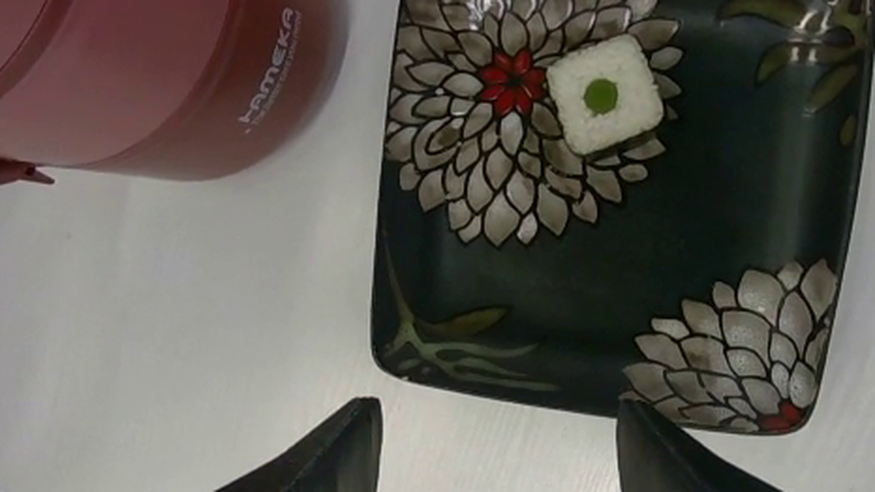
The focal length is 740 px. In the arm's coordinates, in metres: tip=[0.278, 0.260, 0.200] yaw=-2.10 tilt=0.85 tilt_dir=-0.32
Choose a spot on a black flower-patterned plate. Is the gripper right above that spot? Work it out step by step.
Black flower-patterned plate: at (661, 269)
Spot straight below the gripper: (595, 345)
Error right in the image ≈ 0.028 m
Error up in the image ≈ 0.033 m
Image right, in the arm's axes = (cos(yaw), sin(yaw)) = (cos(-2.10), sin(-2.10)) = (-0.505, -0.863)
Image up, in the arm's axes = (-sin(yaw), cos(yaw)) = (0.863, -0.505)
Move = error right × image right + error up × image up = 0.028 × (-0.505, -0.863) + 0.033 × (0.863, -0.505) = (0.014, -0.041) m
Target = tip + move = (0.278, 0.260) + (0.014, -0.041) = (0.292, 0.219) m
Length of the move = √(0.014² + (-0.041)²) = 0.043 m
Lined up (within 0.02 m)? 0.043 ≥ 0.02, so no
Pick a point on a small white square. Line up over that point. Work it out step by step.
Small white square: at (603, 91)
Spot straight below the gripper: (595, 345)
Error right in the image ≈ 0.007 m
Error up in the image ≈ 0.104 m
Image right, in the arm's axes = (cos(yaw), sin(yaw)) = (cos(-2.10), sin(-2.10)) = (-0.505, -0.863)
Image up, in the arm's axes = (-sin(yaw), cos(yaw)) = (0.863, -0.505)
Move = error right × image right + error up × image up = 0.007 × (-0.505, -0.863) + 0.104 × (0.863, -0.505) = (0.086, -0.059) m
Target = tip + move = (0.278, 0.260) + (0.086, -0.059) = (0.364, 0.201) m
Length of the move = √(0.086² + (-0.059)²) = 0.104 m
Lined up before moving (within 0.02 m)? 0.104 ≥ 0.02, so no
